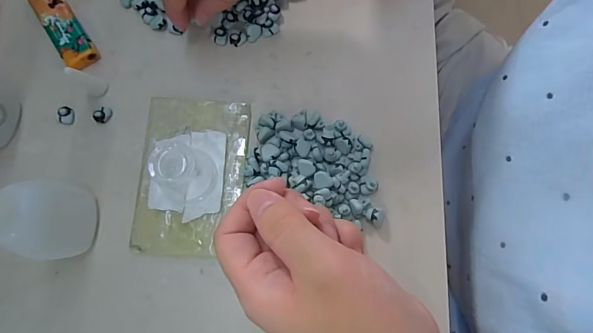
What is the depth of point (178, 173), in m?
0.220
